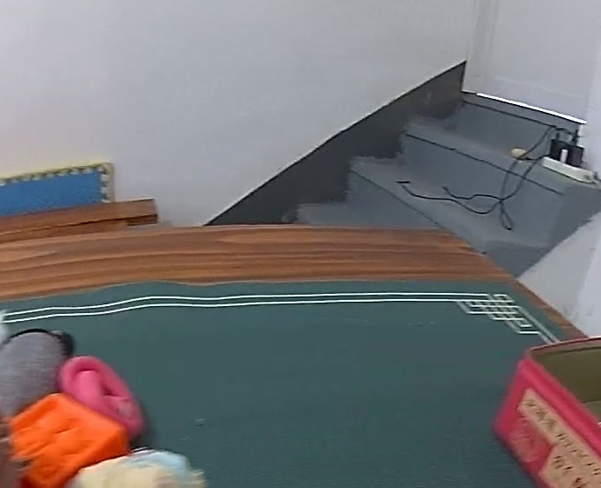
- true distance the spot at (61, 407) to the spot at (514, 482): 265mm
- true distance the spot at (82, 237) to the spot at (407, 350): 425mm
- true distance the spot at (448, 282) to the spot at (17, 8): 1758mm
